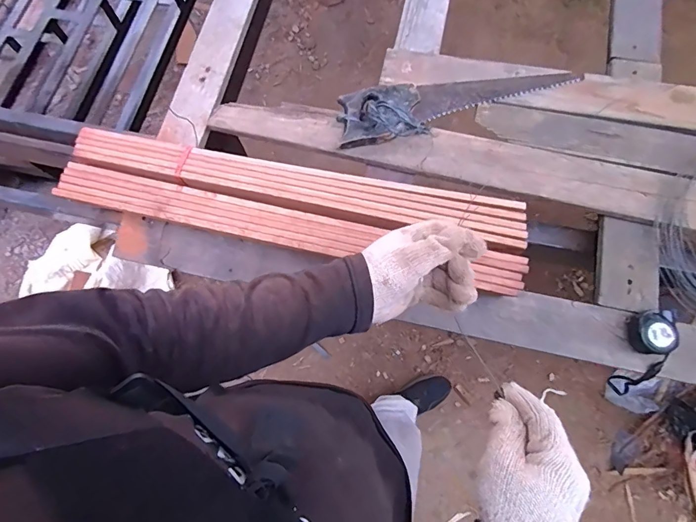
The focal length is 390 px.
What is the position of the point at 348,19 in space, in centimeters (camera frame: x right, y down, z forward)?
(0.4, -115.2, 186.8)

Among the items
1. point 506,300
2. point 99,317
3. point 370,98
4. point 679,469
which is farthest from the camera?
point 679,469

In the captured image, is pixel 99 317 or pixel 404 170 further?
pixel 404 170

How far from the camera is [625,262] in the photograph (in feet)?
2.146

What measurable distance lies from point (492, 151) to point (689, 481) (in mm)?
1245

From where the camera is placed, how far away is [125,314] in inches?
12.98

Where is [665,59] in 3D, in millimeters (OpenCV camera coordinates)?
(1561, -990, 1924)

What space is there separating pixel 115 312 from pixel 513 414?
1.191 feet

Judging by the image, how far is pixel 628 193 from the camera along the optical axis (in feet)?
2.180

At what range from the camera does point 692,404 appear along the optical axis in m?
1.201

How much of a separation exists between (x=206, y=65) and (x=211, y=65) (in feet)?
0.037

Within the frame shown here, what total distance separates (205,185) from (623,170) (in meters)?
0.710

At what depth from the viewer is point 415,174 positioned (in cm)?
69.5

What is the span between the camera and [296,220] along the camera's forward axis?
62.5 centimetres

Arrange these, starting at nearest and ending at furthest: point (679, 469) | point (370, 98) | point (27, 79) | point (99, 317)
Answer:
point (99, 317), point (370, 98), point (679, 469), point (27, 79)

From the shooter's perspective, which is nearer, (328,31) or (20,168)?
(20,168)

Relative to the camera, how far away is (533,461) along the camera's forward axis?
32.9 cm

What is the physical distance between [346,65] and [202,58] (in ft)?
3.672

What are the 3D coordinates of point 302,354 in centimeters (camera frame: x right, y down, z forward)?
(-15.5, 32.1, 134.0)

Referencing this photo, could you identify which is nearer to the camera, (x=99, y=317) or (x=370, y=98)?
(x=99, y=317)

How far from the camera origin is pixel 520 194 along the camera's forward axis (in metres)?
0.667

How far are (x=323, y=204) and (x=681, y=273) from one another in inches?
25.62

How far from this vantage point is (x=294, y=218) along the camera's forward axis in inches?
24.62
